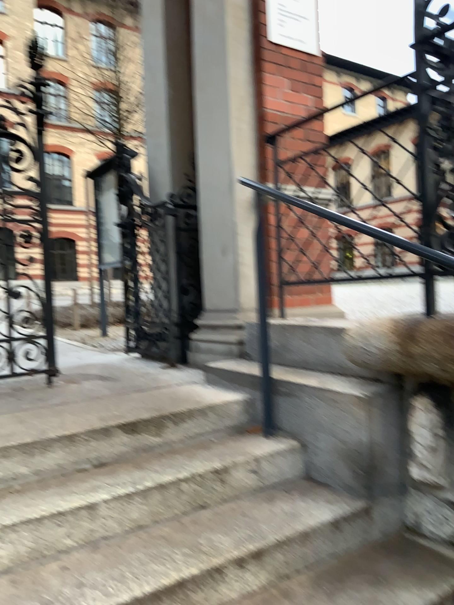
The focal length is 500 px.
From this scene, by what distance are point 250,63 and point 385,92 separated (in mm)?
1144

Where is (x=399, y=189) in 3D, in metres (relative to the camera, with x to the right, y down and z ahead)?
(0.72, -0.44, 2.09)

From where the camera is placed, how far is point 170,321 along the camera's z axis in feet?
11.7

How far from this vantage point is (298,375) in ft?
6.98

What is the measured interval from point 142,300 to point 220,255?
3.21ft

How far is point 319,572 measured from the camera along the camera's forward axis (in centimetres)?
162

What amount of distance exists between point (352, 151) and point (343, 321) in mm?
788

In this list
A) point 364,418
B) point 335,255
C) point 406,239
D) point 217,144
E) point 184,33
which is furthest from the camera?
point 184,33

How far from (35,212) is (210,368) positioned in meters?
1.31

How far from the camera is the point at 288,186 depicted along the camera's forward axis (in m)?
3.03

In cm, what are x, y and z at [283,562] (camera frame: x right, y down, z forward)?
(18, 85, 160)

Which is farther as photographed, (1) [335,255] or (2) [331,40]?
(2) [331,40]

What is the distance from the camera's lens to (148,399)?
2262mm

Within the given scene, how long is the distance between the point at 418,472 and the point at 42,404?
1613 mm

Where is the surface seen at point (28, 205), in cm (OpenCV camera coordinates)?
(-110, -50, 281)

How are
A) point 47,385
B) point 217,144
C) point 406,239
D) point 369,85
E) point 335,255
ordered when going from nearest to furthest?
point 406,239, point 369,85, point 335,255, point 47,385, point 217,144

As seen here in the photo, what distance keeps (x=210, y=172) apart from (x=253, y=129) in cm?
36

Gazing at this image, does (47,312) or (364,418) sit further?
(47,312)

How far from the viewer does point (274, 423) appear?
7.24 ft

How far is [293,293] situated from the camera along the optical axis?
304 centimetres

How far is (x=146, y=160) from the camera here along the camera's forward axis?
3777mm

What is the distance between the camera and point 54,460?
185cm

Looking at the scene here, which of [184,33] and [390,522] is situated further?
[184,33]
